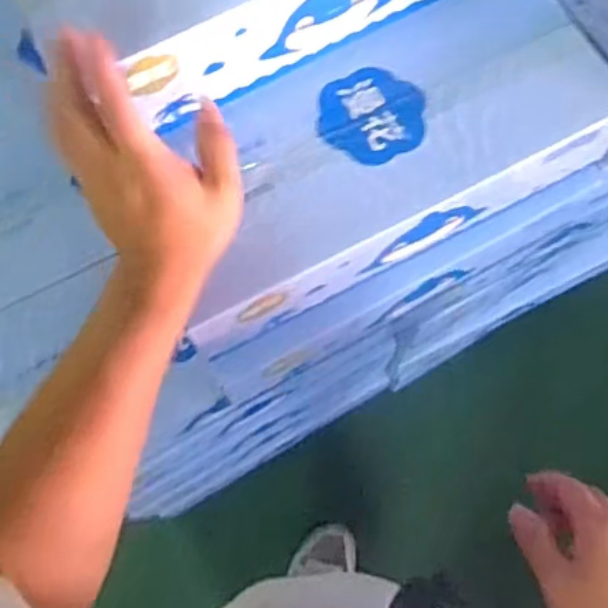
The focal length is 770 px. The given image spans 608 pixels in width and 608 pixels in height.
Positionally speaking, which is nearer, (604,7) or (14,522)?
(14,522)

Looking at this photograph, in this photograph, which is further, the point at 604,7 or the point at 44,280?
the point at 44,280

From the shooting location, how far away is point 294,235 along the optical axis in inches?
23.06

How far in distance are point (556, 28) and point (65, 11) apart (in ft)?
1.312

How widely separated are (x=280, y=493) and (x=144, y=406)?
1.167 meters

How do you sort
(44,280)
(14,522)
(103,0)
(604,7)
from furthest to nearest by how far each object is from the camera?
1. (44,280)
2. (604,7)
3. (103,0)
4. (14,522)

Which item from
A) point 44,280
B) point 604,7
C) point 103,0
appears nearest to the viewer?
point 103,0

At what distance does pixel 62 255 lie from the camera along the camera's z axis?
2.827 feet

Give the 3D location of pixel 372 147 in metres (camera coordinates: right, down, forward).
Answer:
(0.055, -0.126, 0.607)

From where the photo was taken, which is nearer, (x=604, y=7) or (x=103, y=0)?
(x=103, y=0)

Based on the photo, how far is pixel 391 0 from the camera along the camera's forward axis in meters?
0.600

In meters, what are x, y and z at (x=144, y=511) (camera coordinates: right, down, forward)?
(-0.216, 0.276, 1.164)

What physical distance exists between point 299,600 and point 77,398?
0.833 ft

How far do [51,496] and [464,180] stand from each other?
1.171 feet

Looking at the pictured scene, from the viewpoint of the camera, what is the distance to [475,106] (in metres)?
0.611

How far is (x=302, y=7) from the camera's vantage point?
1.790 ft

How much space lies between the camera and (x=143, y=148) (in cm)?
44.8

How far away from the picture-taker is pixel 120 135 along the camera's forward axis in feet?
1.470

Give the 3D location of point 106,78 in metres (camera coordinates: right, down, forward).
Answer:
(-0.113, -0.129, 0.436)

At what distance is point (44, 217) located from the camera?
871mm

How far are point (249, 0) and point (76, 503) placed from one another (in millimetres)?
330

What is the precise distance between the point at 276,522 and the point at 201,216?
123.5 centimetres

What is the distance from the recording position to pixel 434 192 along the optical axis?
1.959 feet
